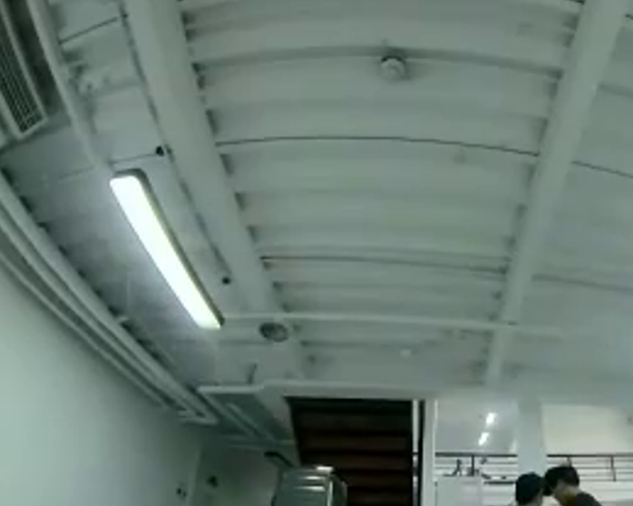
sensor-to-pixel (441, 355) distance: 2.9m
true distance pixel (448, 260) to pixel (502, 165): 0.7m
pixel (257, 392) distance from pixel (453, 167): 2.5m
estimated depth of pixel (453, 167): 1.8m
pixel (414, 284) distance from lens: 2.4m
